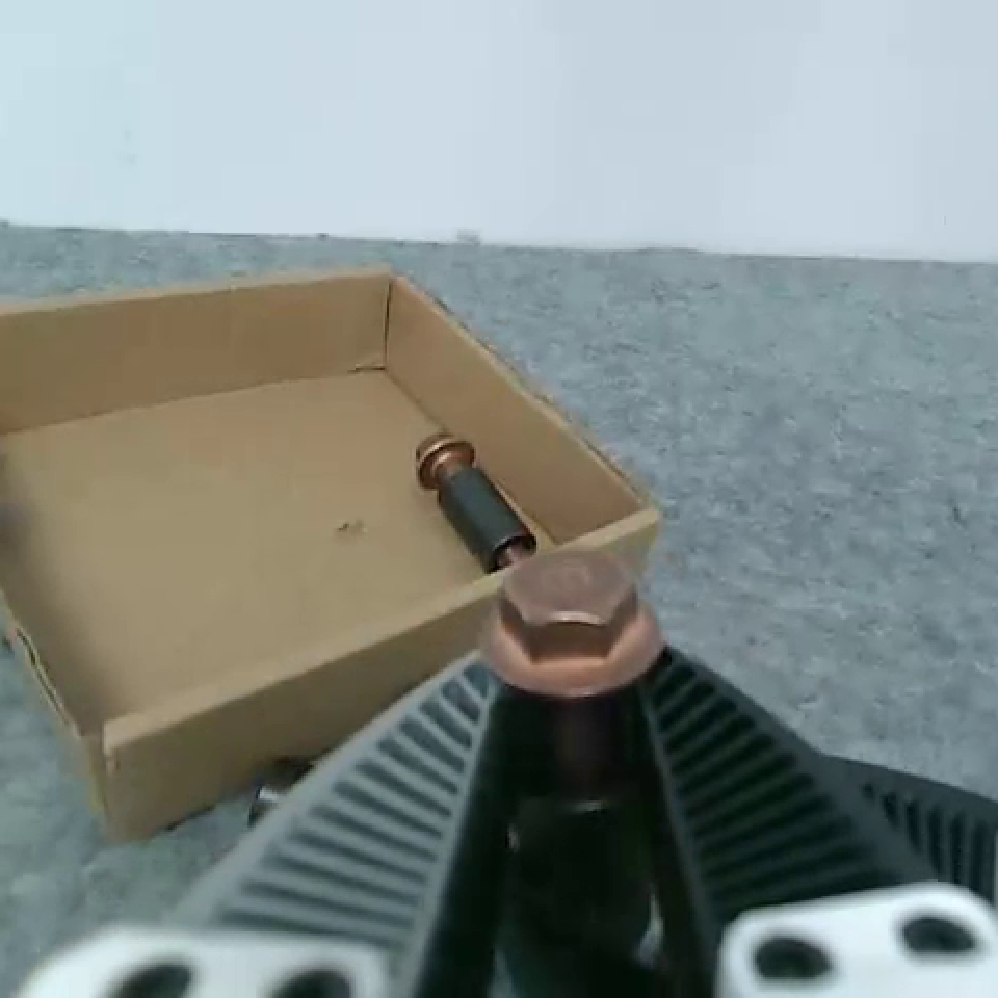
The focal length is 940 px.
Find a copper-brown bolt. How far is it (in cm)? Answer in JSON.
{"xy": [568, 633], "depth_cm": 11.0}
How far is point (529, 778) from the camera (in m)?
0.115
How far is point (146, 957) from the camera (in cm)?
7.0
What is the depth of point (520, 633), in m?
0.111
